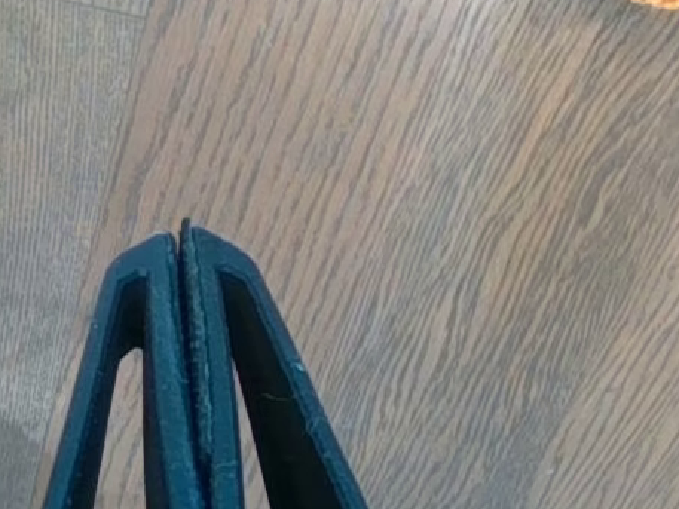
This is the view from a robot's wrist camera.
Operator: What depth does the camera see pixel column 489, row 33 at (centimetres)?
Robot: 42.7 cm
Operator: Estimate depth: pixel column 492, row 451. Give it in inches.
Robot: 20.5 in
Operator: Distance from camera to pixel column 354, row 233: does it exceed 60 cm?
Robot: Nope
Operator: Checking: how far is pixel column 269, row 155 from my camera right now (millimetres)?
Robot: 426 mm
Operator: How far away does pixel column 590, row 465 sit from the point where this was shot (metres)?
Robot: 0.537 m
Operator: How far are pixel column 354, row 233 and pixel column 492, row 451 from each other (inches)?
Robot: 5.9 in
